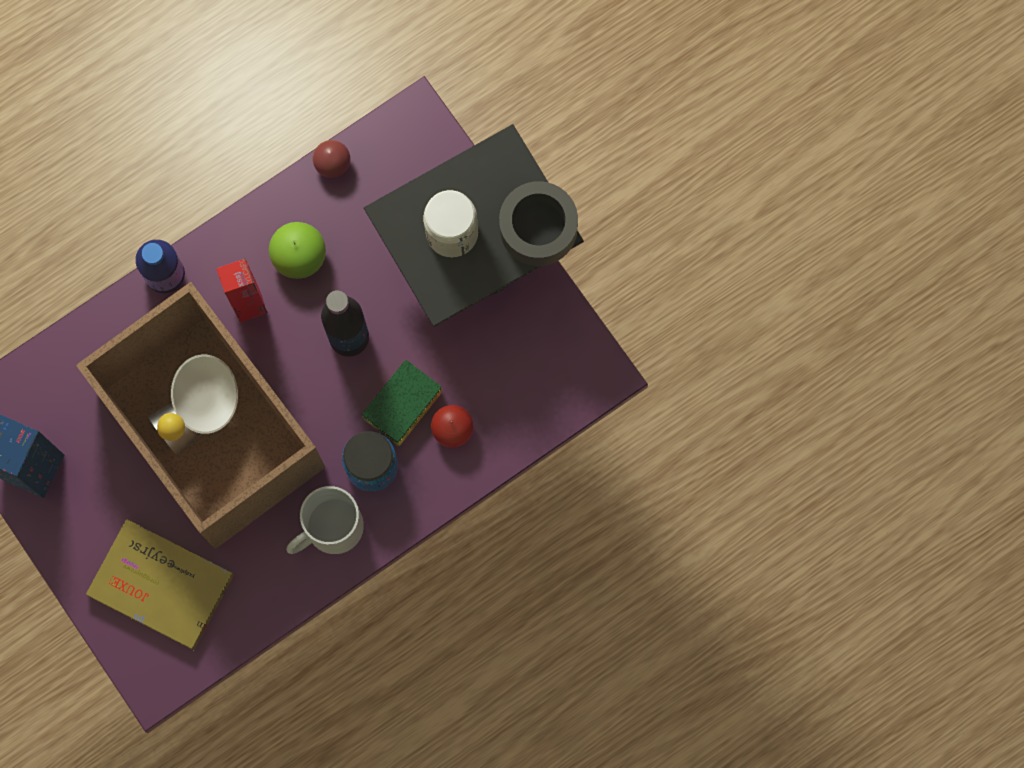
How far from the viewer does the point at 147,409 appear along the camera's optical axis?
366.3 cm

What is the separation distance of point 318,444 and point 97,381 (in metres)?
0.343

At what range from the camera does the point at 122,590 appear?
11.773 feet

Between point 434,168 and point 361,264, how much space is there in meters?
0.221

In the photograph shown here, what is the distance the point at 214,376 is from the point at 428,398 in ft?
1.024

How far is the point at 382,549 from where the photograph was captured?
11.884ft

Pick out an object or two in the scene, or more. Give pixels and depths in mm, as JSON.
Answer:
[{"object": "sponge", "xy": [402, 402], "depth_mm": 3629}, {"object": "bottle", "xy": [344, 324], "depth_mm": 3518}]

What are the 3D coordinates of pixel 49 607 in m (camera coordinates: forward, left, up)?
(4.331, 0.806, -0.390)

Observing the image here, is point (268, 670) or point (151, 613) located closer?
point (151, 613)

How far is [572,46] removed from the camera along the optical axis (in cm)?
452.6

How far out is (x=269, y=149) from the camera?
14.737 feet

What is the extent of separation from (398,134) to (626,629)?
1051 millimetres

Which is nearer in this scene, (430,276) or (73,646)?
(430,276)

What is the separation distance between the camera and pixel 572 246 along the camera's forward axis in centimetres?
354.4

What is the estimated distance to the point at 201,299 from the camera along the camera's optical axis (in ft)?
11.561

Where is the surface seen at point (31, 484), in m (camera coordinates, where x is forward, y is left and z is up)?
(3.540, 0.685, -0.143)

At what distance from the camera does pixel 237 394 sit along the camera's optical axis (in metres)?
3.603
